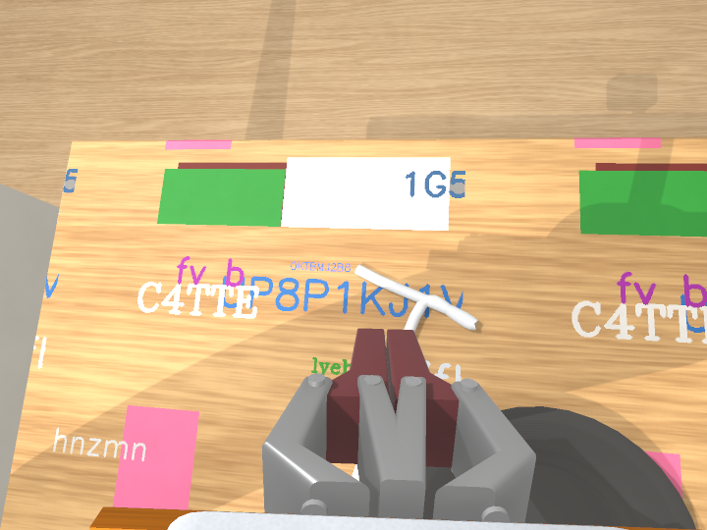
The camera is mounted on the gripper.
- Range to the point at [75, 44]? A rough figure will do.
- 49in.
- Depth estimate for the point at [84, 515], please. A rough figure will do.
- 11in.
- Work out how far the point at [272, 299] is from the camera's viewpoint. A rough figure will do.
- 12in.
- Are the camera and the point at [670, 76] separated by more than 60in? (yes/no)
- No.
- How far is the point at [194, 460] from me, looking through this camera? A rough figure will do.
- 11in.
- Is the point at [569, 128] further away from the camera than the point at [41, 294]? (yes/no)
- Yes.
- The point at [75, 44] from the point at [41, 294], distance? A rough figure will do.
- 40in.
